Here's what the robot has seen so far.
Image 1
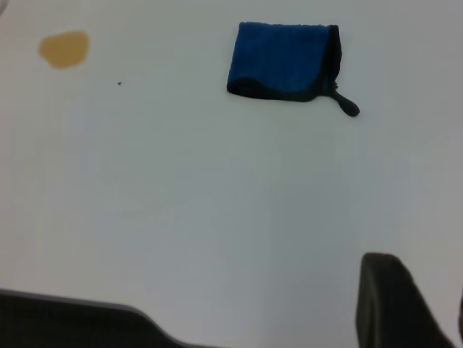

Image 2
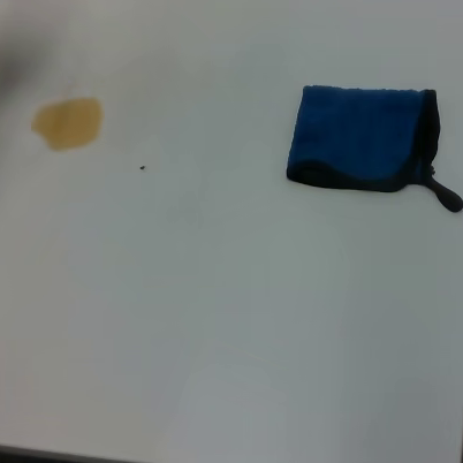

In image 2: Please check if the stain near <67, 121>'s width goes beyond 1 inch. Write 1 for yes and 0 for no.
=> 1
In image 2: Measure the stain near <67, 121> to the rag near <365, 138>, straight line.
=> 10 inches
